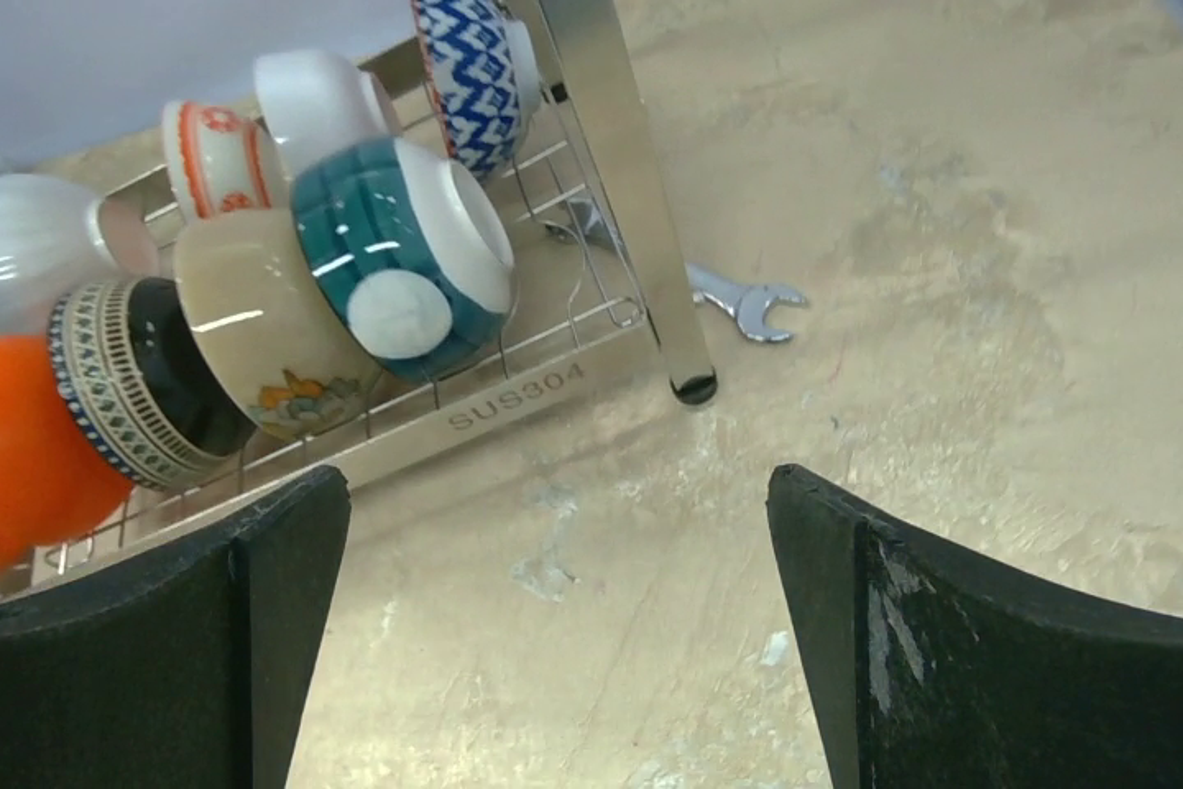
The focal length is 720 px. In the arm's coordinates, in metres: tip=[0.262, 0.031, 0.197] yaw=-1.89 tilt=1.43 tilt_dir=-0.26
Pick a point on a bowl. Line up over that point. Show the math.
Bowl: at (298, 373)
Going straight down, the gripper lands at: (715, 651)
Gap right in the image ~ -0.153 m
Gap up in the image ~ 0.105 m
Image right, in the arm's axes = (cos(yaw), sin(yaw)) = (cos(-1.89), sin(-1.89)) = (-0.314, -0.949)
Image up, in the arm's axes = (-sin(yaw), cos(yaw)) = (0.949, -0.314)
Move = gap right * image right + gap up * image up = -0.153 * (-0.314, -0.949) + 0.105 * (0.949, -0.314) = (0.148, 0.112) m
New position = tip + move = (0.262, 0.031) + (0.148, 0.112) = (0.410, 0.143) m
Distance to move = sqrt(0.148**2 + 0.112**2) = 0.186 m
Lined up already (within 0.02 m)? 0.186 >= 0.02, so no
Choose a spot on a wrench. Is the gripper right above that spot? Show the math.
Wrench: at (748, 303)
Going straight down, the gripper lands at: (715, 651)
Gap right in the image ~ 0.036 m
Gap up in the image ~ 0.169 m
Image right, in the arm's axes = (cos(yaw), sin(yaw)) = (cos(-1.89), sin(-1.89)) = (-0.314, -0.949)
Image up, in the arm's axes = (-sin(yaw), cos(yaw)) = (0.949, -0.314)
Move = gap right * image right + gap up * image up = 0.036 * (-0.314, -0.949) + 0.169 * (0.949, -0.314) = (0.149, -0.087) m
New position = tip + move = (0.262, 0.031) + (0.149, -0.087) = (0.411, -0.056) m
Distance to move = sqrt(0.149**2 + (-0.087)**2) = 0.173 m
Lined up (within 0.02 m)? 0.173 >= 0.02, so no
